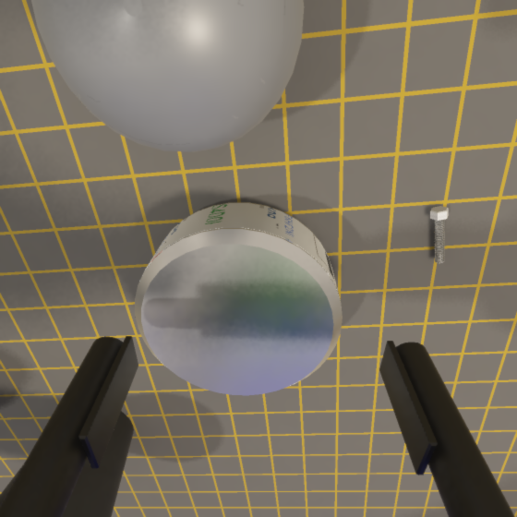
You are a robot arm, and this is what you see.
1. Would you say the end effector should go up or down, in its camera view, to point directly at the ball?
Up
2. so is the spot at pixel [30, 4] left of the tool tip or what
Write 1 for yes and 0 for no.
1
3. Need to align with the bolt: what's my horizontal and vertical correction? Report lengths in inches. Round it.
3 inches to the right and 1 inch up
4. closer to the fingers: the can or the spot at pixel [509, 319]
The can
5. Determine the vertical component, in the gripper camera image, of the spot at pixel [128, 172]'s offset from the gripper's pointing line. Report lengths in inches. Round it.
2 inches up
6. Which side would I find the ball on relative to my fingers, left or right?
Left
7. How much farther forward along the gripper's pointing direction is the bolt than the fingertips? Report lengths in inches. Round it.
2 inches
